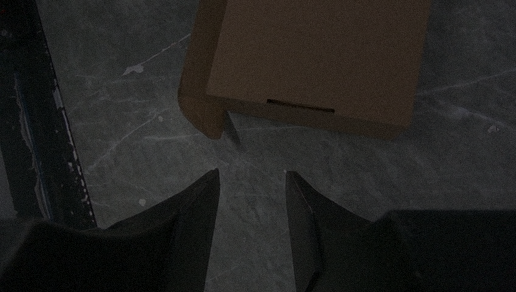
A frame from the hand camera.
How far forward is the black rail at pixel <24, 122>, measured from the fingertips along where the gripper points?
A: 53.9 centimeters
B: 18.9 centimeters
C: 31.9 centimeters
B: 18.9 centimeters
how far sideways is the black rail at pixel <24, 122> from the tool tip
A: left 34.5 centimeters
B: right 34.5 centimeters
A: left 34.5 centimeters
